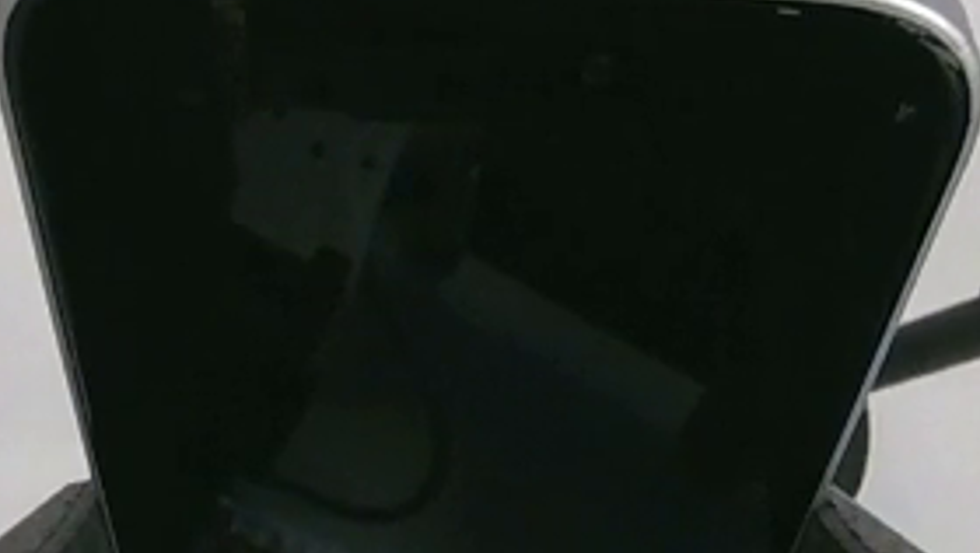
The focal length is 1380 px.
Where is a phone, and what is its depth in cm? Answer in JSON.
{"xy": [481, 239], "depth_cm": 11.0}
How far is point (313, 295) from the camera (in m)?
0.115
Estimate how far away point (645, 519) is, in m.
0.135
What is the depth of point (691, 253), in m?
0.110
